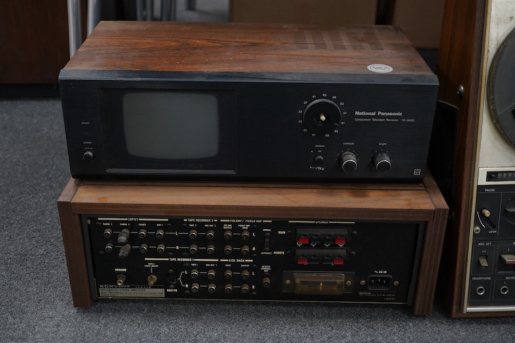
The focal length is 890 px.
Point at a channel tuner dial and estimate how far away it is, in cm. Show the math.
Location: (322, 116)
Edges: (304, 120), (341, 112)
Span in pixels = √((341 − 304)² + (120 − 112)²) = 38 px
True span ≈ 4.4 cm
Depth = focal length × true span / span in pixels = 890 × 4.4 / 38 = 103.1 cm
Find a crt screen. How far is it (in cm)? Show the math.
Location: (171, 124)
Edges: (123, 121), (218, 129)
Span in pixels = √((218 − 123)² + (129 − 121)²) = 95 px
True span ≈ 11.2 cm
Depth = focal length × true span / span in pixels = 890 × 11.2 / 95 = 104.9 cm
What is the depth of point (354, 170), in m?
1.048
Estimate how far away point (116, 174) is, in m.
1.073
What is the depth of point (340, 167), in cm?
106.3
